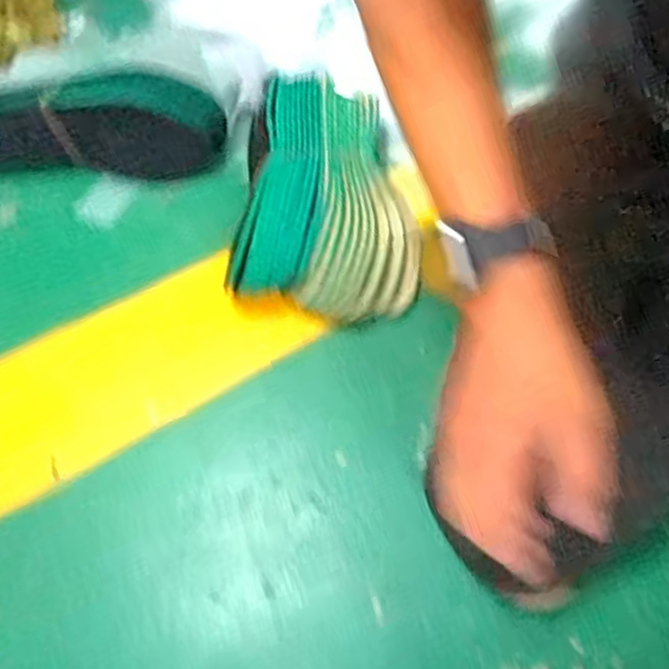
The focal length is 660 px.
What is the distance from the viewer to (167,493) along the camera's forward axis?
642mm

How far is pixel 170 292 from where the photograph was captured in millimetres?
657

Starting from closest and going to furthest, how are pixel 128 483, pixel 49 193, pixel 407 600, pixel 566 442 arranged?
pixel 566 442 < pixel 407 600 < pixel 128 483 < pixel 49 193

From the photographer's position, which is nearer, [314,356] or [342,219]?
[342,219]

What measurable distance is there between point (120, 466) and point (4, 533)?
10.1cm

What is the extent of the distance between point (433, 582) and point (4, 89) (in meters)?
0.649

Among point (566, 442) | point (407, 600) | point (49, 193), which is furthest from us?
point (49, 193)

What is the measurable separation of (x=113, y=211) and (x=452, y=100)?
48.9 centimetres

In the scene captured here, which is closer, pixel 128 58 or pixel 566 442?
pixel 566 442

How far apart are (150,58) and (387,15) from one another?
0.488 m

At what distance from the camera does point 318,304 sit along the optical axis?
0.620 meters

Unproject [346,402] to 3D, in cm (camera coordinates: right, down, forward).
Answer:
(1.6, 6.2, 65.2)

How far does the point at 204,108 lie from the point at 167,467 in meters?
0.371

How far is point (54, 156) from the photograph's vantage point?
725 mm

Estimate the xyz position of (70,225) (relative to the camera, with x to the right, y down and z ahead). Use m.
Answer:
(-0.267, -0.117, 0.721)

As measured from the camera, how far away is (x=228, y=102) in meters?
0.726

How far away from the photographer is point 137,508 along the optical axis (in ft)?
2.087

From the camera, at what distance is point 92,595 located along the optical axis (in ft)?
1.981

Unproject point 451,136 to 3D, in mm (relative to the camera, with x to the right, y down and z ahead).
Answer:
(62, -105, 338)

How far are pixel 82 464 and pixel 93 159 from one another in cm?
31.3

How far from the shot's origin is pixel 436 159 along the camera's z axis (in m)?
0.343

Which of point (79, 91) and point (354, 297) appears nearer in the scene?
point (354, 297)

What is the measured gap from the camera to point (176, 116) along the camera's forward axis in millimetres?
714
